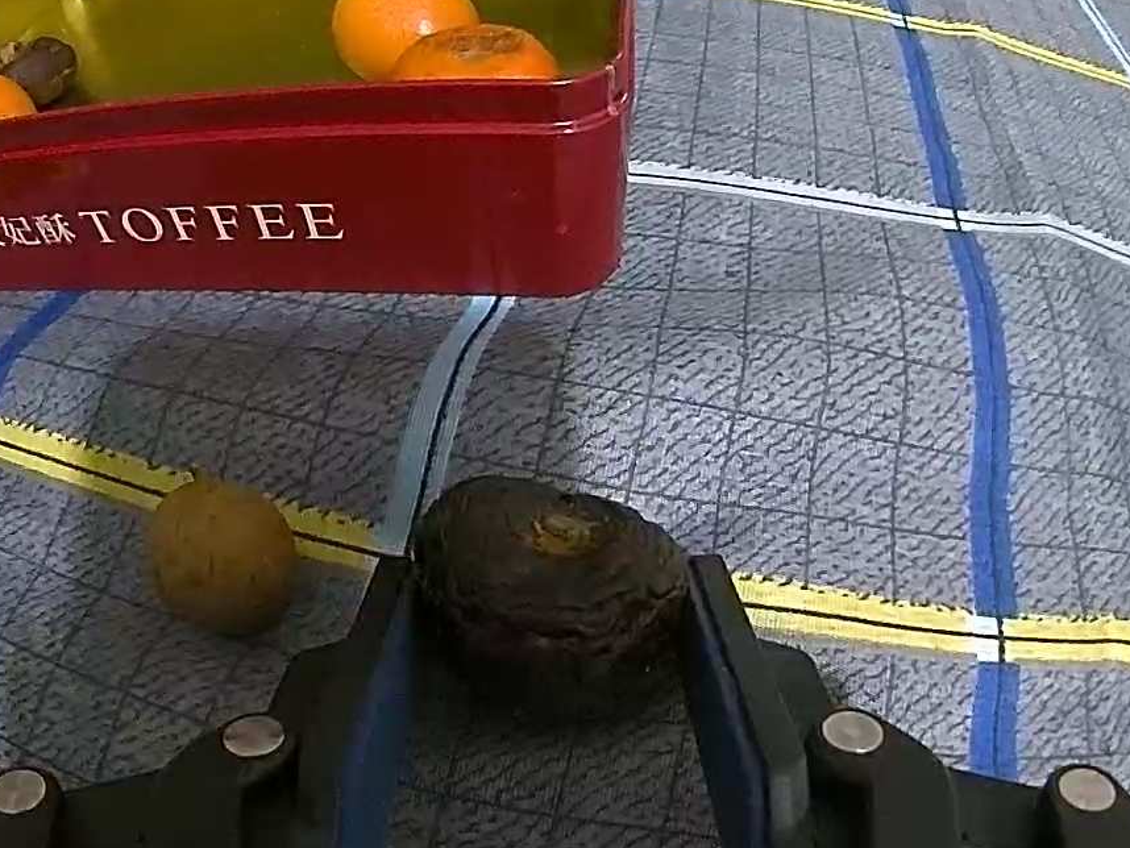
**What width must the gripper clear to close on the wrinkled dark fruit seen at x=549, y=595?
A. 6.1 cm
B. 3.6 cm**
B. 3.6 cm

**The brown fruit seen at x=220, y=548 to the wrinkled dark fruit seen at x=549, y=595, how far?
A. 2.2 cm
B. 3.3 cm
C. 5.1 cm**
C. 5.1 cm

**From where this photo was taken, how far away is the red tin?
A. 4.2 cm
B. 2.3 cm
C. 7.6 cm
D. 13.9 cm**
D. 13.9 cm

